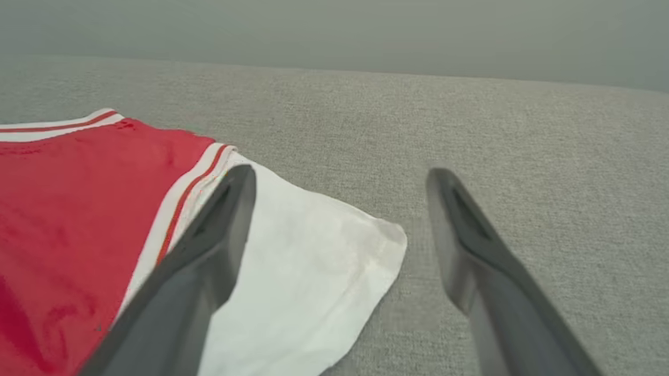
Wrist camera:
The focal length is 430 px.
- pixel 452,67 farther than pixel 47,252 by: 36.3 cm.
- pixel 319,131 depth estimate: 30.0 cm.
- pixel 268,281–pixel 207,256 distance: 12.9 cm.
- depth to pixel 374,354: 18.5 cm.
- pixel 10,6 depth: 61.6 cm.
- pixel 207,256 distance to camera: 8.2 cm.
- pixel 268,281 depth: 20.7 cm.
